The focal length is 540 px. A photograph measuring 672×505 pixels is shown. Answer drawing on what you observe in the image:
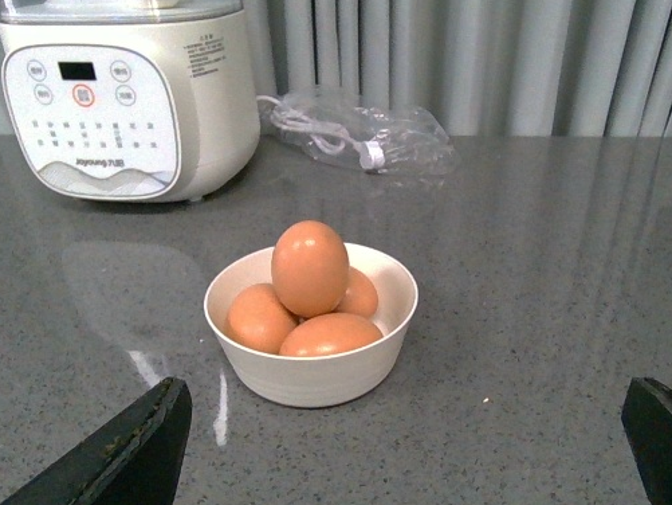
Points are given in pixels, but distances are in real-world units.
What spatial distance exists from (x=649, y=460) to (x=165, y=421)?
83mm

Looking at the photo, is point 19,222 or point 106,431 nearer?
point 106,431

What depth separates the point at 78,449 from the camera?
0.257ft

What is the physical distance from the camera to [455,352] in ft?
1.061

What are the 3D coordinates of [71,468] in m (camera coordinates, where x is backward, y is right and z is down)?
(-0.073, -0.036, 0.030)

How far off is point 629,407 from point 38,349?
345 mm

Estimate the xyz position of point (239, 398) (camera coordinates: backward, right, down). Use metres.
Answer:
(-0.296, -0.054, 0.081)

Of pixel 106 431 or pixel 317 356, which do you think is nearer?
pixel 106 431

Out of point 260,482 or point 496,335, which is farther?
point 496,335

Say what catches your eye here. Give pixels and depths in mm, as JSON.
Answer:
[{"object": "cream bowl", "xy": [313, 368], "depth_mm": 255}, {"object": "topmost egg", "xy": [310, 269], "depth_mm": 278}]

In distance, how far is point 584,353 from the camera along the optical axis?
0.318m

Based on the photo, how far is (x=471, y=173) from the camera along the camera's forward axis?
0.599m

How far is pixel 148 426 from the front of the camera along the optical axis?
8.3cm

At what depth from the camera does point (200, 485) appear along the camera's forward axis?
0.245 m

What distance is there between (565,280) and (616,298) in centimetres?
3.8

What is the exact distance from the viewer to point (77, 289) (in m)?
0.402

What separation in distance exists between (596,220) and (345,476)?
358 millimetres

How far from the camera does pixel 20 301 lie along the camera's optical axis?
0.390 meters
